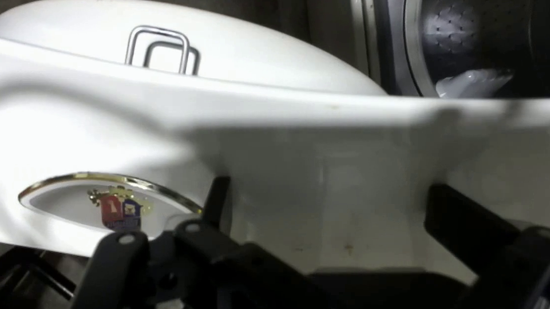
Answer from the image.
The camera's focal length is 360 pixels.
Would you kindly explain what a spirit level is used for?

A spirit level is used to check whether a surface is perfectly horizontal or vertical.

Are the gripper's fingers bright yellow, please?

No, they aren't.

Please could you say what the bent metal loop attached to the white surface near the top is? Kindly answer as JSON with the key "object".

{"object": "handle"}

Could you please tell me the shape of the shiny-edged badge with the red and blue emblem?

The badge has a pointed oval shape.

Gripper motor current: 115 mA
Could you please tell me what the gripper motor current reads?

The gripper motor current reads 115 mA.

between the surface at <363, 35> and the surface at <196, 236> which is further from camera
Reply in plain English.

The surface at <363, 35>, I'd say.

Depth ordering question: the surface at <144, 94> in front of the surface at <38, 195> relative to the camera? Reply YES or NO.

YES

